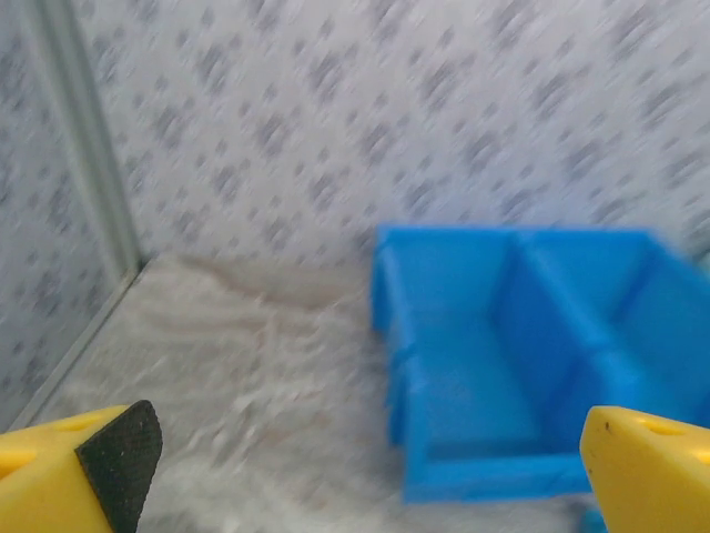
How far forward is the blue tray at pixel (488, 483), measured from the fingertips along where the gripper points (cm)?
14 centimeters
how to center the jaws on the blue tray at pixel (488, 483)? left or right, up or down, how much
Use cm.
Right by 9 centimeters, down by 19 centimeters
